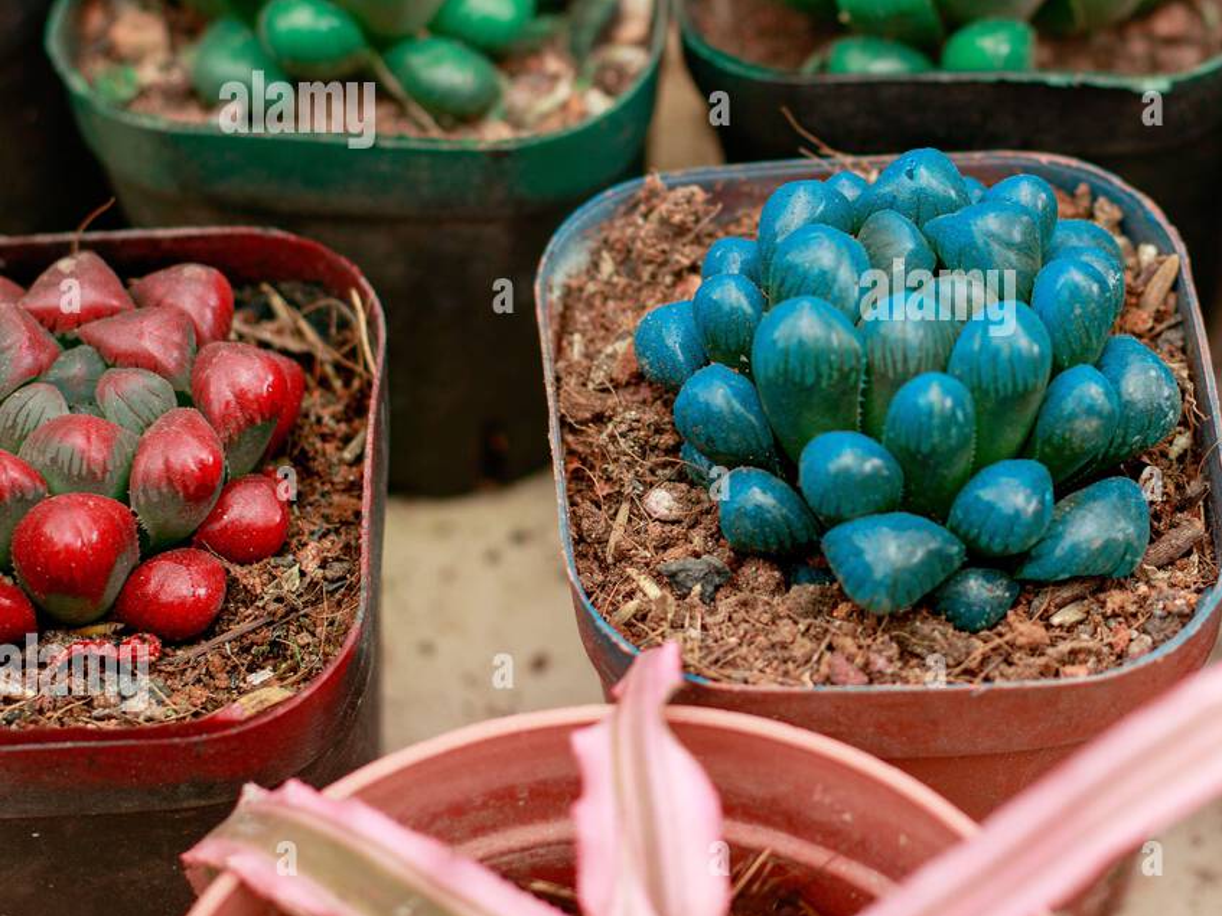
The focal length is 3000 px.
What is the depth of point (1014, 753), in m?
0.338
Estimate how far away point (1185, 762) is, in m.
0.271
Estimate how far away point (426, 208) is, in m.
0.418
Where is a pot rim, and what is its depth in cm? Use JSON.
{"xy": [586, 717], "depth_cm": 32.1}
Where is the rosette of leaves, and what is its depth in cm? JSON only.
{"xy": [918, 387], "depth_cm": 32.2}
